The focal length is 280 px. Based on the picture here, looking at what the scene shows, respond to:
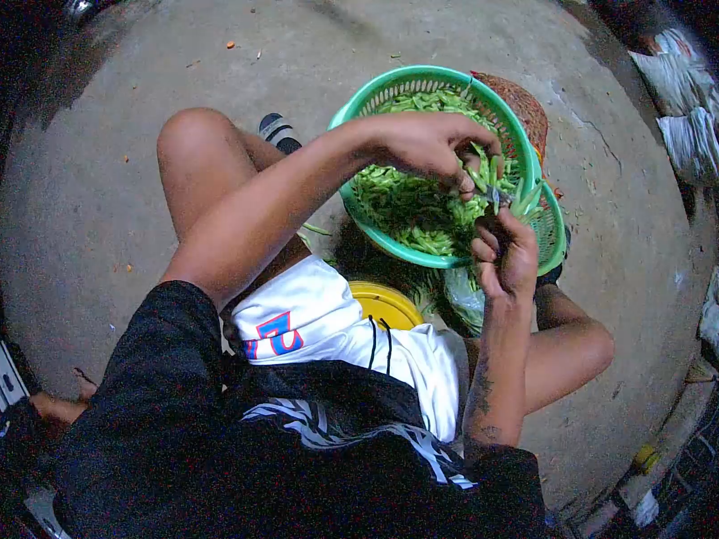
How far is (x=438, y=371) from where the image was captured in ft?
1.350

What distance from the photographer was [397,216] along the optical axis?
401 mm

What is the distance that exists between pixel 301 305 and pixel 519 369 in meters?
0.307

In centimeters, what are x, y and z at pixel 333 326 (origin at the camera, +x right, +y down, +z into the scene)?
(-3.7, 8.2, 39.6)

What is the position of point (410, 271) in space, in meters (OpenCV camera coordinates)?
(0.149, 0.006, 0.808)

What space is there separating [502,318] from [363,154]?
0.238m

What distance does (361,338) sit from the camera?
0.408 m

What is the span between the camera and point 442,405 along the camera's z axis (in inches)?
15.12

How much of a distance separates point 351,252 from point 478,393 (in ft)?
1.848

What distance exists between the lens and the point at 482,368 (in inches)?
12.81

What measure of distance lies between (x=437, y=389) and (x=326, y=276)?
0.253 m

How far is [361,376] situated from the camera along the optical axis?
36.9 cm

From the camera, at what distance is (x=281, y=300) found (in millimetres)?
352

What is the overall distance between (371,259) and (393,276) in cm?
8.2

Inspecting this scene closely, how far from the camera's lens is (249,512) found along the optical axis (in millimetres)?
254

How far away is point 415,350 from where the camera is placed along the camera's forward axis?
1.458ft

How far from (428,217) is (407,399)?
26.4 cm

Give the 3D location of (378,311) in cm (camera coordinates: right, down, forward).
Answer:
(4.2, 9.2, 59.9)
